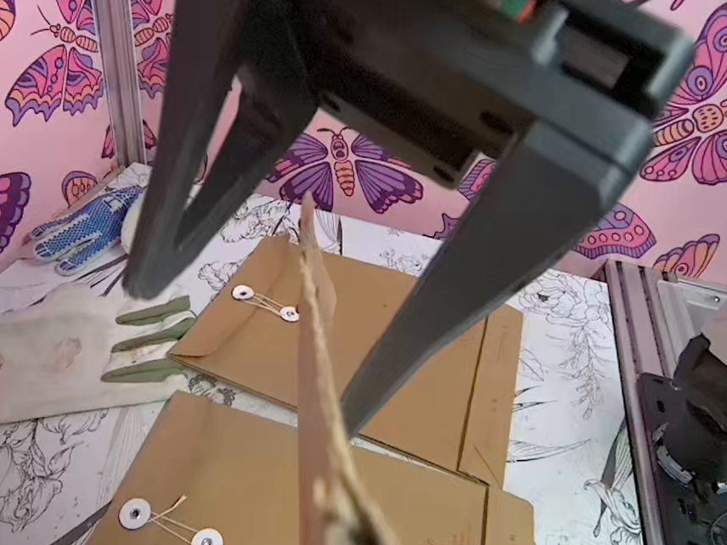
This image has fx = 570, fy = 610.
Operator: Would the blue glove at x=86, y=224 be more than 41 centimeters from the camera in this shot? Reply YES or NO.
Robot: YES
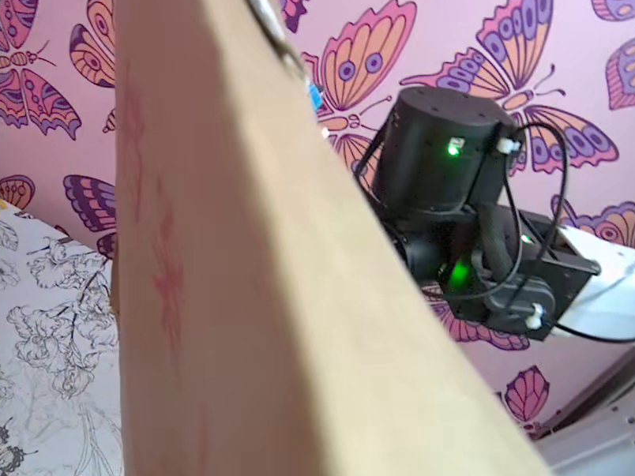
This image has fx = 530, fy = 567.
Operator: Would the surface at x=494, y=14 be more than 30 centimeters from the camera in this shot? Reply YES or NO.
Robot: YES
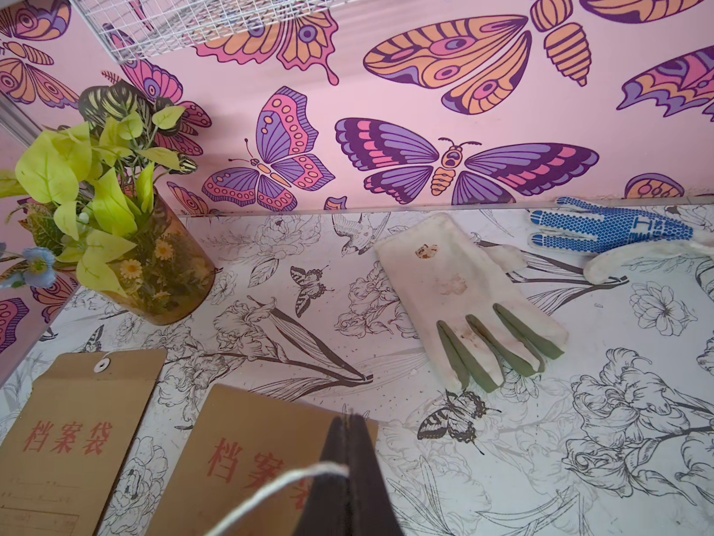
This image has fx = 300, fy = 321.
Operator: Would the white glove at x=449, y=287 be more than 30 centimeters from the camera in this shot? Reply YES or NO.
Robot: YES
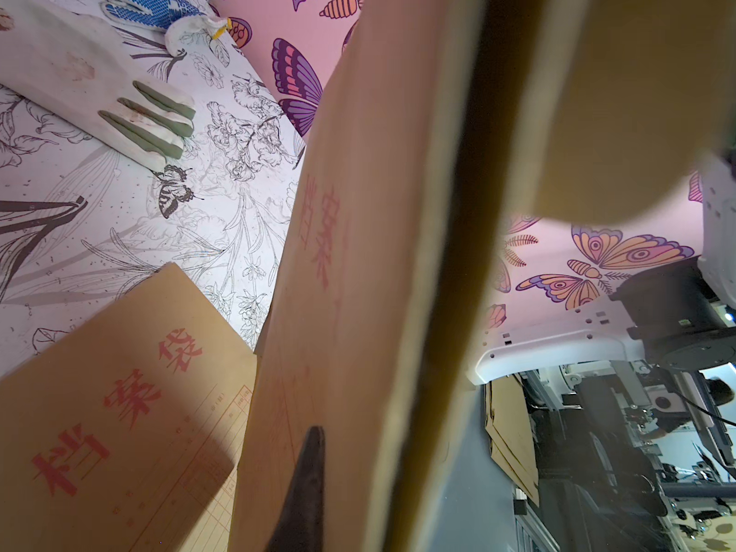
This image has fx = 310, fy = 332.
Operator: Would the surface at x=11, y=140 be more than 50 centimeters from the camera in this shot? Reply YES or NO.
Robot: NO
